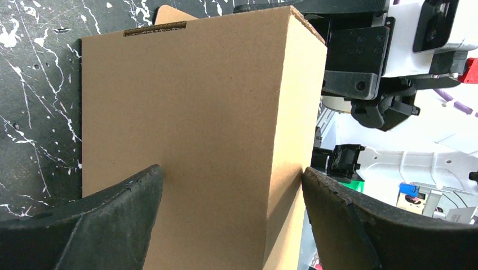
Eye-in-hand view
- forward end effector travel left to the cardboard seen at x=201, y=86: 0.02 metres.
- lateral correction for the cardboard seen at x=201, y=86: Left.
